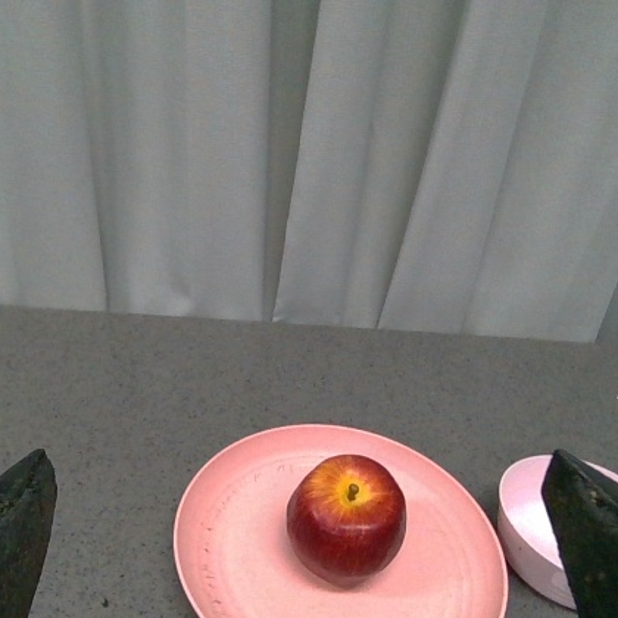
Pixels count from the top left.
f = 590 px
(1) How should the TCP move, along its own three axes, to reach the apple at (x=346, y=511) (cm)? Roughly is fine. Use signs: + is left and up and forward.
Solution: -6, -20, 20
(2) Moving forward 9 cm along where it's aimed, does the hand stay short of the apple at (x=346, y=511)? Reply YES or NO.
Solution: YES.
